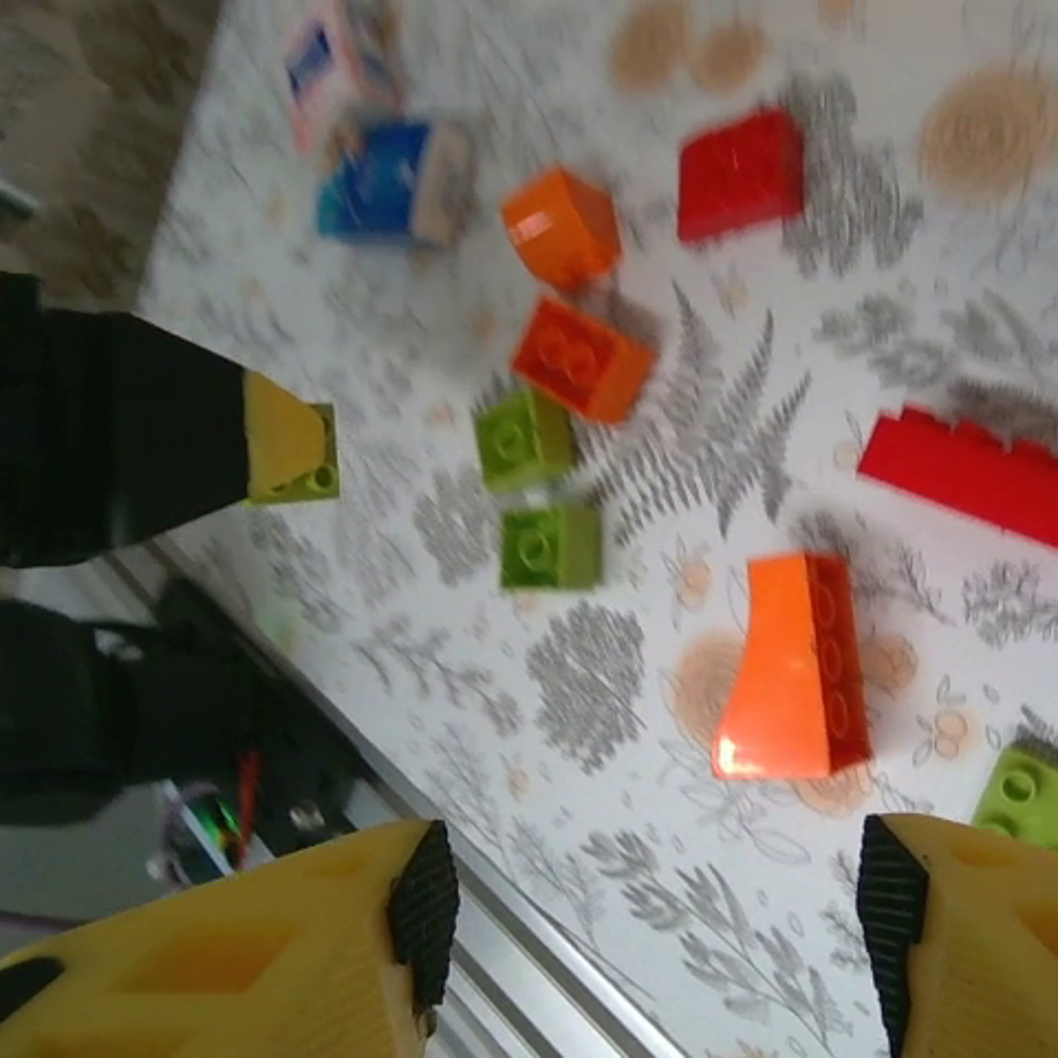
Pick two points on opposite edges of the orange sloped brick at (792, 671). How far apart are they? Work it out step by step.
Real size ≈ 6.3 cm
Edge pixels: (792, 554), (792, 779)
Size in pixels = 779 − 554 = 225 px
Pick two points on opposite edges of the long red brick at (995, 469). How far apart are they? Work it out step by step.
Real size ≈ 2.1 cm
Edge pixels: (978, 520), (1006, 441)
Size in pixels = √((1006 − 978)² + (520 − 441)²) = 84 px
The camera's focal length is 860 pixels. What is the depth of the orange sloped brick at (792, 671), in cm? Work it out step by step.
Distance = focal length × real size ÷ size in pixels = 860 × 6.3 ÷ 225 = 24.1 cm
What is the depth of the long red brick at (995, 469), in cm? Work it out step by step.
Distance = focal length × real size ÷ size in pixels = 860 × 2.1 ÷ 84 = 21.5 cm
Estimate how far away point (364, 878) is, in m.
0.074
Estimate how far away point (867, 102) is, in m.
0.280
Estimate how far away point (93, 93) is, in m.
0.557
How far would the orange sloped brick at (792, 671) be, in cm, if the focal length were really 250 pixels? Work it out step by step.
Distance = focal length × real size ÷ size in pixels = 250 × 6.3 ÷ 225 = 7.0 cm
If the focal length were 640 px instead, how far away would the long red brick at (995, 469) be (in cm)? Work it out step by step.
Distance = focal length × real size ÷ size in pixels = 640 × 2.1 ÷ 84 = 16.0 cm
